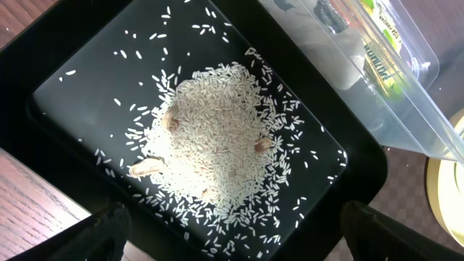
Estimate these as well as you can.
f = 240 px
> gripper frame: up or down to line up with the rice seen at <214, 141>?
Down
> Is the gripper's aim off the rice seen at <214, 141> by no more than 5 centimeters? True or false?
True
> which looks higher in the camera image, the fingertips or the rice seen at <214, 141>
The rice seen at <214, 141>
